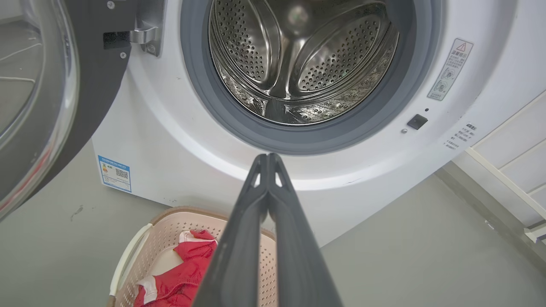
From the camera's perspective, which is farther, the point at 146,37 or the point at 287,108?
the point at 287,108

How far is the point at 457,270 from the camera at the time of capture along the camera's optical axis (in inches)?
32.71

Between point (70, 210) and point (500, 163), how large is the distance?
2209 millimetres

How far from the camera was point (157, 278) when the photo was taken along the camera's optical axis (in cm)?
40.2

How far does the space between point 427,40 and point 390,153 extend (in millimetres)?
189

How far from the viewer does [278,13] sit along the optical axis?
22.83 inches

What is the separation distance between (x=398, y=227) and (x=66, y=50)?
1081 millimetres

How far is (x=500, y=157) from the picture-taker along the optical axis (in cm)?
134.1

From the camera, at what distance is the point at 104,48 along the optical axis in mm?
226

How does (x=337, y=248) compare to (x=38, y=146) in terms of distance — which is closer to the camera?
(x=38, y=146)

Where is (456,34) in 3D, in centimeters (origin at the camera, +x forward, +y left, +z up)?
(24.8, -22.9, 14.1)

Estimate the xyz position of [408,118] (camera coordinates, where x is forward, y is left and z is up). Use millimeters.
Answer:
(331, -219, 47)

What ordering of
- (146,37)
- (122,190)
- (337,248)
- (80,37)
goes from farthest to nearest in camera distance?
(337,248), (122,190), (146,37), (80,37)

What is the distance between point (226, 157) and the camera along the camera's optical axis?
42.4 cm

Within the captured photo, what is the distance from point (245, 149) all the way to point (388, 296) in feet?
2.17

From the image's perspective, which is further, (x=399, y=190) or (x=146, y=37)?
(x=399, y=190)

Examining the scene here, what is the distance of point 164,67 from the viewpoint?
0.32m

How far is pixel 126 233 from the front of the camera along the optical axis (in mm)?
483

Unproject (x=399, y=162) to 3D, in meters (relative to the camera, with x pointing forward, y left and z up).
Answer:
(0.369, -0.226, -0.026)

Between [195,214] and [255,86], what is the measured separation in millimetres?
467

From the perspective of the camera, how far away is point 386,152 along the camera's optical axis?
37.5cm

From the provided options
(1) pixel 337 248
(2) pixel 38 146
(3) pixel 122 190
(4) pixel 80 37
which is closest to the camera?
(2) pixel 38 146

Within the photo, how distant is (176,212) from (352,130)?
37.2 cm
